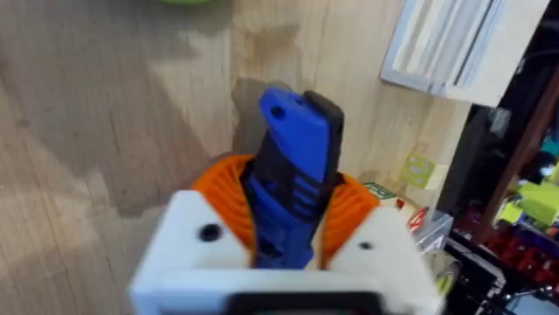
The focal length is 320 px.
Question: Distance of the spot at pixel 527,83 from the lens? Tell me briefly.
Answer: The camera is 104.5 cm from the spot at pixel 527,83.

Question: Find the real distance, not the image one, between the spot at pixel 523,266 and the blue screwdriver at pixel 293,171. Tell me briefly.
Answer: They're about 365.0 cm apart.

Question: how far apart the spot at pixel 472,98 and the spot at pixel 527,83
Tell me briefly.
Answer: I get 105.3 cm.

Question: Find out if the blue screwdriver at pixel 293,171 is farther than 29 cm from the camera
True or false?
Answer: False.

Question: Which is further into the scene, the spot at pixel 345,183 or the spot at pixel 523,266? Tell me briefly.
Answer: It would be the spot at pixel 523,266.

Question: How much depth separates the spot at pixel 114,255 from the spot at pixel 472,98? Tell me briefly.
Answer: Estimated 6.4 cm.

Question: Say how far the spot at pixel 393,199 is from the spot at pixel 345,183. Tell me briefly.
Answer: It's about 13.2 cm.

